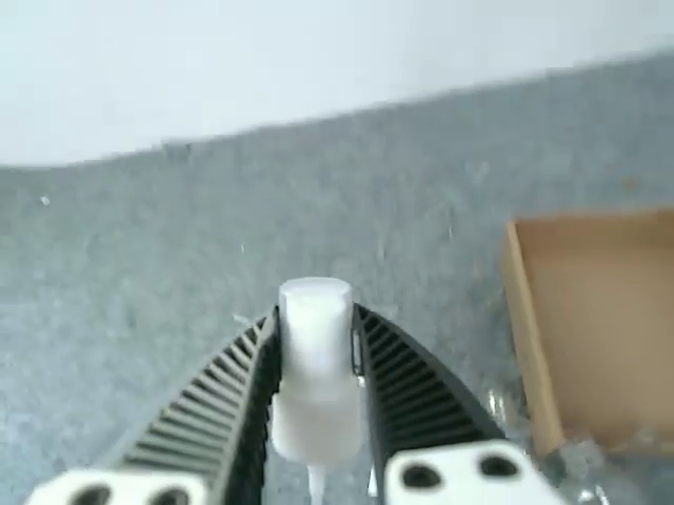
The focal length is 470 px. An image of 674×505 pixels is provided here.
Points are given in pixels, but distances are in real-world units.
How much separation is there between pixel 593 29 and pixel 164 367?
0.604 m

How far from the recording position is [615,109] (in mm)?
547

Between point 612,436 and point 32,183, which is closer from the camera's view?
point 612,436

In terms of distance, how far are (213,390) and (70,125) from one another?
65.2cm

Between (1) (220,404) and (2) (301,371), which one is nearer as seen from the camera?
(1) (220,404)

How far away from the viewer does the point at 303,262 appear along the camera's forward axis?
48.8cm

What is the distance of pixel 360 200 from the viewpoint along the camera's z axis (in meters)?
0.525

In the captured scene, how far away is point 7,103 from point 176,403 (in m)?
0.664

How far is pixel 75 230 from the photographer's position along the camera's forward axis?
1.783 ft

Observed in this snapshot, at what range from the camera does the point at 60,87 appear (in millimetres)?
583

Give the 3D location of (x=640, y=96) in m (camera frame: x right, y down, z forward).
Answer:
(0.352, -0.186, 0.551)

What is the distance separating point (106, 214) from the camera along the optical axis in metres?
0.552

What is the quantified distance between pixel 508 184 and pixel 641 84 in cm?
22.2

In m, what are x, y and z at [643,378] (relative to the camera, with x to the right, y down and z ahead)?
(0.237, 0.094, 0.367)

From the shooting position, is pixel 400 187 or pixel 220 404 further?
pixel 400 187

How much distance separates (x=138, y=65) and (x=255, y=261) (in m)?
0.288

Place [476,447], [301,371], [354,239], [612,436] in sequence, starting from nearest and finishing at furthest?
[476,447] → [301,371] → [612,436] → [354,239]

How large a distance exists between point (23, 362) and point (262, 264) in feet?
0.796

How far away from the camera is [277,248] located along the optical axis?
19.76 inches

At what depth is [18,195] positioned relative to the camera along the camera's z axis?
23.30 inches

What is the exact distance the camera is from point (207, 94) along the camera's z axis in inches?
23.91

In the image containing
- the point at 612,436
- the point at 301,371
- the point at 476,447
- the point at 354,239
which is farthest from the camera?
the point at 354,239

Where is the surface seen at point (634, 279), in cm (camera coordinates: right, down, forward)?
(25.8, 1.9, 41.3)
